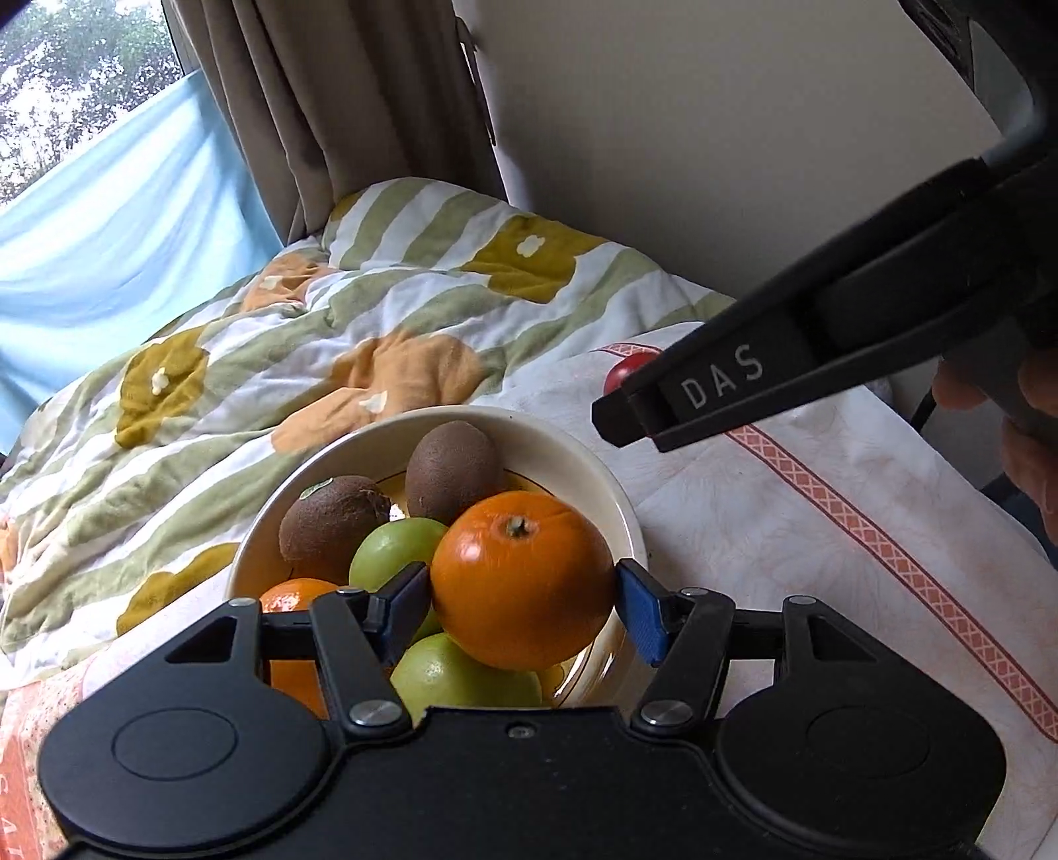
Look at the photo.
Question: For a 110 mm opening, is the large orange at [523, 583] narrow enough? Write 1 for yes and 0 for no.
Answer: 1

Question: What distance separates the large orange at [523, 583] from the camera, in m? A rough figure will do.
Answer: ~0.12 m

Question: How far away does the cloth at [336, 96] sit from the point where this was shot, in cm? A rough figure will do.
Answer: ~81 cm

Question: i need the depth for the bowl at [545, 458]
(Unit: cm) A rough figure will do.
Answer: ~24 cm

